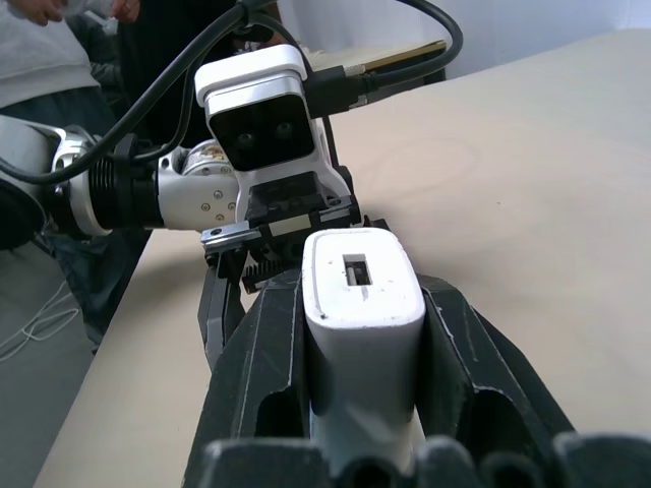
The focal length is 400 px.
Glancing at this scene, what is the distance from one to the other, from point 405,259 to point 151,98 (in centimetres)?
13.8

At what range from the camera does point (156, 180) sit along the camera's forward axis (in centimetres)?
26.8

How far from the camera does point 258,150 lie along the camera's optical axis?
0.177 meters

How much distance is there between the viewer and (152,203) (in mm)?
271

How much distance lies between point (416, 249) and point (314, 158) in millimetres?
103

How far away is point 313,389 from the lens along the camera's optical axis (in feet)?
0.250

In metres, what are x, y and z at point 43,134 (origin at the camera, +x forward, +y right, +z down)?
(0.258, -0.179, -0.071)

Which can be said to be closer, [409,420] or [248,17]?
[409,420]

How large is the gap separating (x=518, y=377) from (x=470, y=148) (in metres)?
0.364

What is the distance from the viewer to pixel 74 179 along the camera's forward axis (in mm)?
254

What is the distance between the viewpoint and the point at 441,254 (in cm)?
24.2

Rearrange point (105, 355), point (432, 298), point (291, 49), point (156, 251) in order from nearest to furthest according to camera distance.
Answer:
point (432, 298)
point (291, 49)
point (105, 355)
point (156, 251)

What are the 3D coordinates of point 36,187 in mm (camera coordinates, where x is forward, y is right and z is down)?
(249, -177, -35)

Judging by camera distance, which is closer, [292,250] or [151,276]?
[292,250]

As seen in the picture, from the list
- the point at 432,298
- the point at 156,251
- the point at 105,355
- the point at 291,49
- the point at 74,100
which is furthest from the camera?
the point at 74,100

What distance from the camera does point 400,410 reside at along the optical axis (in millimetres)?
78

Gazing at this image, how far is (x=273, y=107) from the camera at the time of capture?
0.162 meters

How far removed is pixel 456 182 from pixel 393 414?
284mm

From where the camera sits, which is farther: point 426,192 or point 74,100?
point 74,100

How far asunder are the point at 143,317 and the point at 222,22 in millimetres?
187

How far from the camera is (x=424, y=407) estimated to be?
0.241 ft

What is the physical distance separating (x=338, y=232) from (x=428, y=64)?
135 mm

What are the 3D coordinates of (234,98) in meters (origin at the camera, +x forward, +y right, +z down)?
(0.160, -0.034, -0.058)
